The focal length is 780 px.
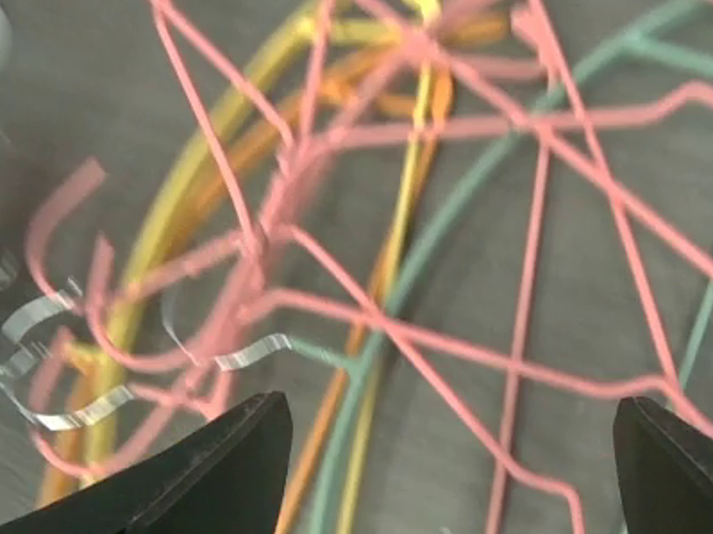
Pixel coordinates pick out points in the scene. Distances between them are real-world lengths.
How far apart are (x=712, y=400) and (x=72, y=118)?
1.086 feet

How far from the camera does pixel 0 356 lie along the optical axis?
0.389m

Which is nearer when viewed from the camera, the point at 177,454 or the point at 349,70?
the point at 177,454

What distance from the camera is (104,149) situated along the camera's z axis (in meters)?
0.401

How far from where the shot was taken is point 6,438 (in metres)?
0.376

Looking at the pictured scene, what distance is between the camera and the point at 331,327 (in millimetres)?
331

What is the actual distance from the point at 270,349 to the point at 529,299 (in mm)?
113

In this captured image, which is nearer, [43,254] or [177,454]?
[177,454]

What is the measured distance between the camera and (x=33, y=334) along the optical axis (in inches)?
15.20

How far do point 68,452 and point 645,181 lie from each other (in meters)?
0.274

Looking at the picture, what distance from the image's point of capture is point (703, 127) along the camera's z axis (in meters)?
0.295

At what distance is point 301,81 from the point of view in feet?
1.210

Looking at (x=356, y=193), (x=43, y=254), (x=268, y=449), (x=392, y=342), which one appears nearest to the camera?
(x=268, y=449)

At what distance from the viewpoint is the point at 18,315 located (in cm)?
39.2

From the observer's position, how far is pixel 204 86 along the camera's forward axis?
38.9cm

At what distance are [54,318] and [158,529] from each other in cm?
31.8

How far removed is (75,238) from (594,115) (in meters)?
0.249

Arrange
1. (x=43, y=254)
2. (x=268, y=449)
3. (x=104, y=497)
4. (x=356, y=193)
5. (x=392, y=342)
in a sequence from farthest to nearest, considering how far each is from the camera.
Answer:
(x=43, y=254) > (x=356, y=193) > (x=392, y=342) > (x=268, y=449) > (x=104, y=497)

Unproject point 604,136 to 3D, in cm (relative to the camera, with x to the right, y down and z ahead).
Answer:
(10.2, -5.3, 30.9)

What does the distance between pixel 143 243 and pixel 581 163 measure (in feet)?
0.616

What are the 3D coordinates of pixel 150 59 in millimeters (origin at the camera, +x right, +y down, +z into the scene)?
(-99, -101, 406)

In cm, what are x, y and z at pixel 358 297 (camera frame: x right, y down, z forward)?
(0.2, 1.3, 31.9)
